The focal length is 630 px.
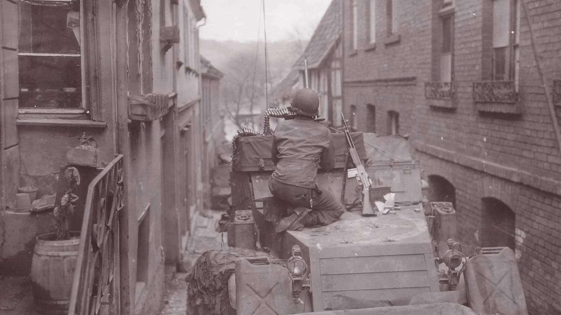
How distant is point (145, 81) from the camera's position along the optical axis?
863cm

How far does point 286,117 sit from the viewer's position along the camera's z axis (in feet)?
23.3

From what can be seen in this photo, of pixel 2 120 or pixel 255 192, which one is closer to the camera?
pixel 2 120

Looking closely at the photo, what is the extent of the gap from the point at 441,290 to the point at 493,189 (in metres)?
4.26

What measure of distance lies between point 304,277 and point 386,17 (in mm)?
11312

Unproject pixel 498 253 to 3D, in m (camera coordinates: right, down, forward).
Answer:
(1.82, 0.81, 5.22)

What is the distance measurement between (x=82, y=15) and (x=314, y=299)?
3433mm

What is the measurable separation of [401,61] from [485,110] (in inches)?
188

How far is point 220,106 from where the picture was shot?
5088 centimetres

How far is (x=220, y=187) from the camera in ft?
70.9

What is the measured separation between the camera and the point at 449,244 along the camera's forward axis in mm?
5352

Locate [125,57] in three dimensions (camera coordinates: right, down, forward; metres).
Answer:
(-1.62, -1.05, 6.56)

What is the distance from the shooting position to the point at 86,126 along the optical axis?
5.98 m

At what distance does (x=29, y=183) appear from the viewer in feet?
19.5

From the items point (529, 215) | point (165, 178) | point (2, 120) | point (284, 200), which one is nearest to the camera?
point (2, 120)

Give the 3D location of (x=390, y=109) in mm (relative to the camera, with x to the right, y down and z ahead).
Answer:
(2634, -1144, 15016)

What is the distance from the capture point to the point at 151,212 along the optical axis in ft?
30.7

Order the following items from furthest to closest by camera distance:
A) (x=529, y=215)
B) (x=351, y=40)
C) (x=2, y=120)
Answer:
1. (x=351, y=40)
2. (x=529, y=215)
3. (x=2, y=120)

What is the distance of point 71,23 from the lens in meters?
6.01

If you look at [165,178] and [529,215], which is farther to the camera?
[165,178]

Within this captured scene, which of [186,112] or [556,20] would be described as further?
[186,112]

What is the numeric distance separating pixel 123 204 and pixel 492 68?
20.9ft

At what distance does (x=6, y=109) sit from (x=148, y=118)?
143 cm
